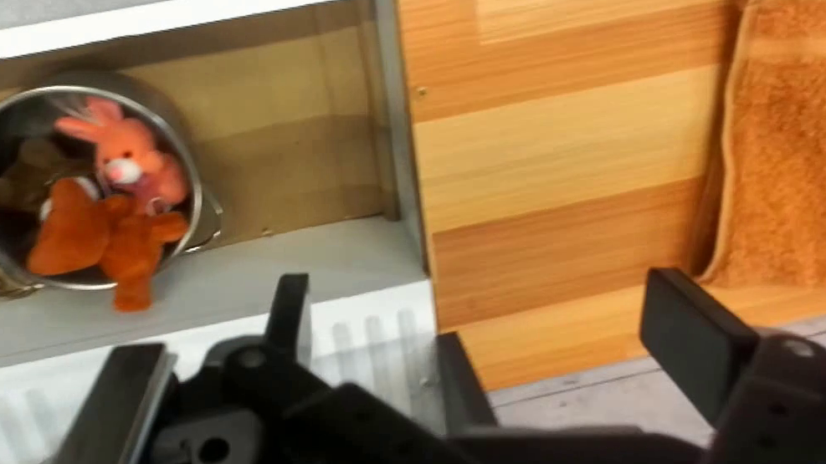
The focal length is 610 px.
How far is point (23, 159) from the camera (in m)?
0.336
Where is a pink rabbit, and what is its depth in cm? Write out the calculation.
Pixel: (139, 170)
Opposite edges: (89, 114), (173, 205)
Size in the image = √((173 - 89)² + (205 - 114)²) = 124 px
True size ≈ 6.7 cm
Depth = focal length × true size / size in the image = 610 × 6.7 / 124 = 33.0 cm
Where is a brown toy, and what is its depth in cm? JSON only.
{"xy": [16, 191], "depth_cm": 33.9}
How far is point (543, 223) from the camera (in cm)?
32.7
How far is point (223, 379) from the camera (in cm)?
10.8
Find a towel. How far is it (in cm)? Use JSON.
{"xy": [816, 221], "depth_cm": 31.9}
